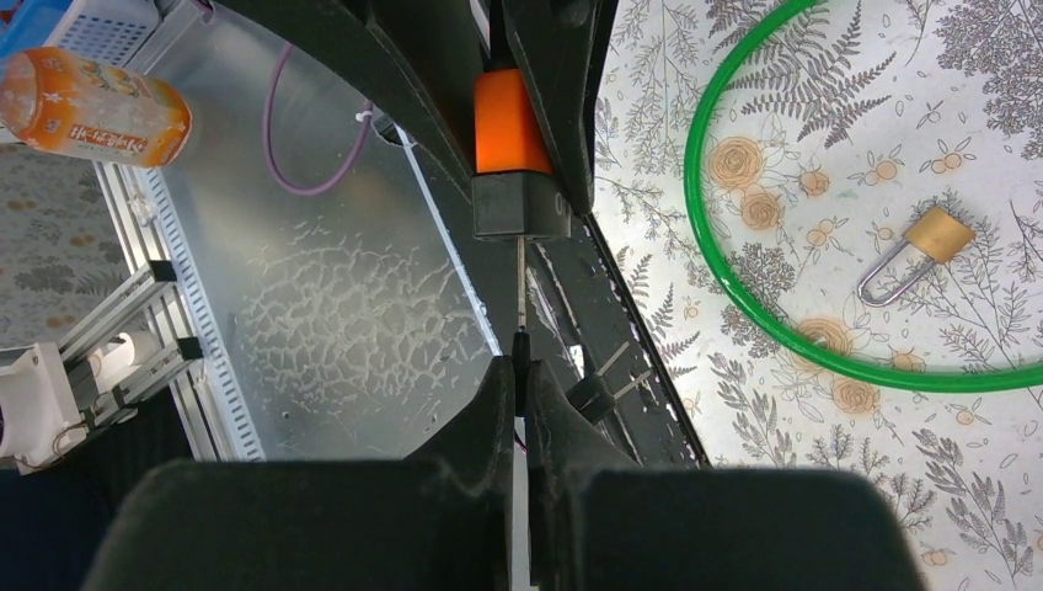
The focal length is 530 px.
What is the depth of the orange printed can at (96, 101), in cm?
56.3
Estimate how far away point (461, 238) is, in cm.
49.5
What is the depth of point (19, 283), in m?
1.63
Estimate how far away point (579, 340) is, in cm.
45.6
